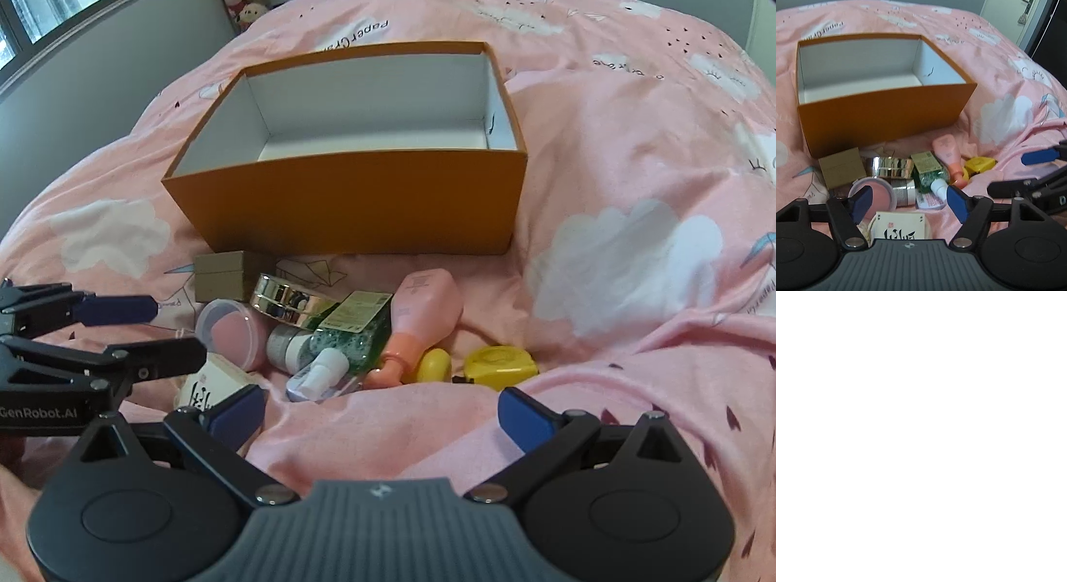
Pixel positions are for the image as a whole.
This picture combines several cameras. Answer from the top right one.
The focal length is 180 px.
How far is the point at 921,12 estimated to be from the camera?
0.932 m

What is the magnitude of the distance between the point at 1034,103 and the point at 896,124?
30.6cm

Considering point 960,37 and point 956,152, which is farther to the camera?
point 960,37

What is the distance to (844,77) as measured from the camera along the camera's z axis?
38.8 centimetres

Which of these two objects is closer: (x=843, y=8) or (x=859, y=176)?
(x=859, y=176)

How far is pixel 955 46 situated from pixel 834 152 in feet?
1.465

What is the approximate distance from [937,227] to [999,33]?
122.4 cm

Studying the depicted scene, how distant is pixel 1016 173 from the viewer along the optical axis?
26.6 centimetres

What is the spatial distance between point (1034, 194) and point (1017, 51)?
3.473ft

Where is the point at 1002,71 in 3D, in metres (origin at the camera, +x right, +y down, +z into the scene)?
(0.211, -0.188, 0.412)

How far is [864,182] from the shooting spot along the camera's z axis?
22.3cm

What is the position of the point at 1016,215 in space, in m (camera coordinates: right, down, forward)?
(0.046, 0.033, 0.074)

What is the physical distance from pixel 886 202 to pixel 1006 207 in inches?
6.80

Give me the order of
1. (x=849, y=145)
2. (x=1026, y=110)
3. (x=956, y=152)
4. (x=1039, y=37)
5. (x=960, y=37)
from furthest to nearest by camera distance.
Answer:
(x=1039, y=37), (x=960, y=37), (x=1026, y=110), (x=956, y=152), (x=849, y=145)

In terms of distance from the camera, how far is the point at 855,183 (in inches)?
8.50

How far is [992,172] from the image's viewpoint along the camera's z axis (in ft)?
0.941

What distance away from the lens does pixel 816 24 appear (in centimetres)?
48.1

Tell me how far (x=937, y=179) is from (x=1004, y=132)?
197mm

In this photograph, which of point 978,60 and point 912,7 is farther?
point 912,7

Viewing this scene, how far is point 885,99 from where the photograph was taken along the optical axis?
23.2 centimetres

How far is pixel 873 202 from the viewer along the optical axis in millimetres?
222

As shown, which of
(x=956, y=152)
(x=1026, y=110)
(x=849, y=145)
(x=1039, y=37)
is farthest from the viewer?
(x=1039, y=37)

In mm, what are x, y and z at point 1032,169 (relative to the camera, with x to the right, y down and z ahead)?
(168, 35, 237)
